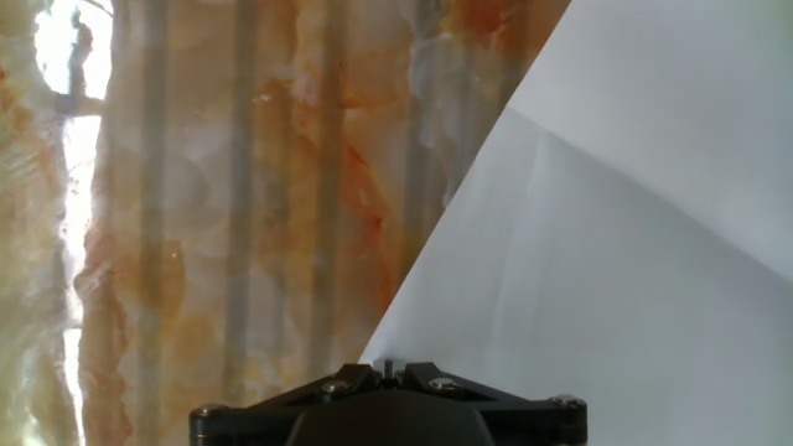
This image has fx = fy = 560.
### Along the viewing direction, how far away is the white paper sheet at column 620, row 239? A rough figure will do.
About 25 cm

